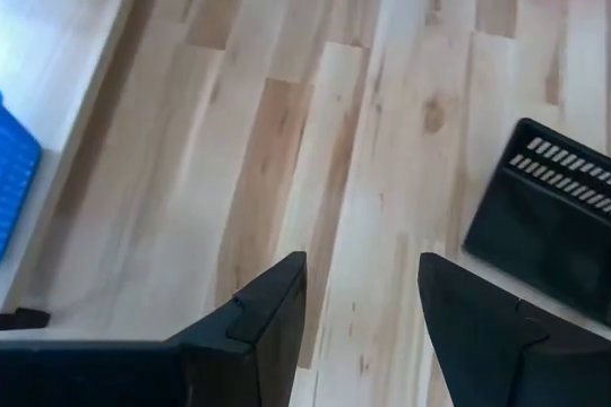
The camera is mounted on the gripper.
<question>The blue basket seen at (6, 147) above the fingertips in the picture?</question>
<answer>yes</answer>
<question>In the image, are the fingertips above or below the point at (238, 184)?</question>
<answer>below</answer>
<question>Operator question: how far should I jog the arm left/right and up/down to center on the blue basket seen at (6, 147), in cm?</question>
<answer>21.1 centimetres to the left; 1.4 centimetres up</answer>
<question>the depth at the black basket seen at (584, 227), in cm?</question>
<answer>30.5 centimetres</answer>
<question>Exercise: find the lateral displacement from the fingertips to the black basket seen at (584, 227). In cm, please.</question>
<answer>19.8 centimetres to the right</answer>
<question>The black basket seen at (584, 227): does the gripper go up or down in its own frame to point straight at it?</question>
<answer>down</answer>
